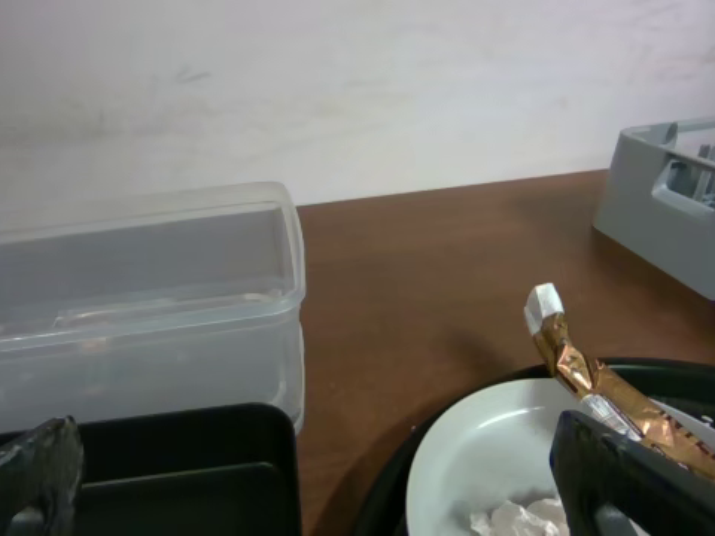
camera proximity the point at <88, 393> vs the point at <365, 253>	The point at <88, 393>
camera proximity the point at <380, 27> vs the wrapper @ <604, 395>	The wrapper @ <604, 395>
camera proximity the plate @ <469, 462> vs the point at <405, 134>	The plate @ <469, 462>
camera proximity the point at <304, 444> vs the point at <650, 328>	The point at <304, 444>
